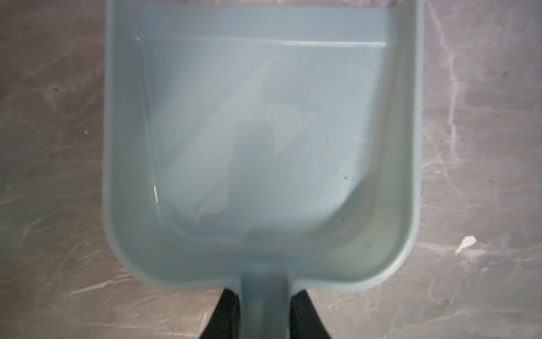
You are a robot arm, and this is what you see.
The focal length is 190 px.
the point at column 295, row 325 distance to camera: 61 millimeters
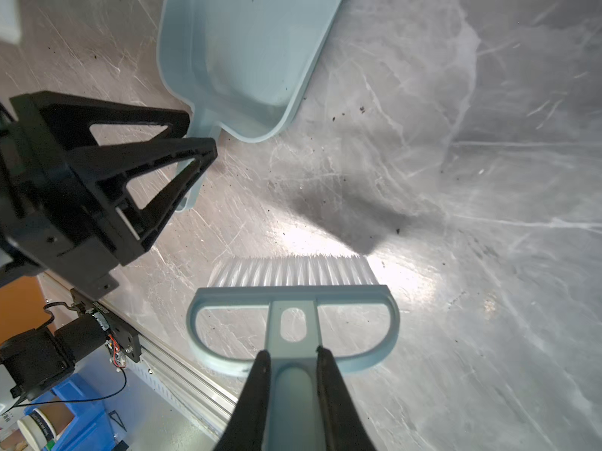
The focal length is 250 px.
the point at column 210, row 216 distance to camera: 248 millimeters
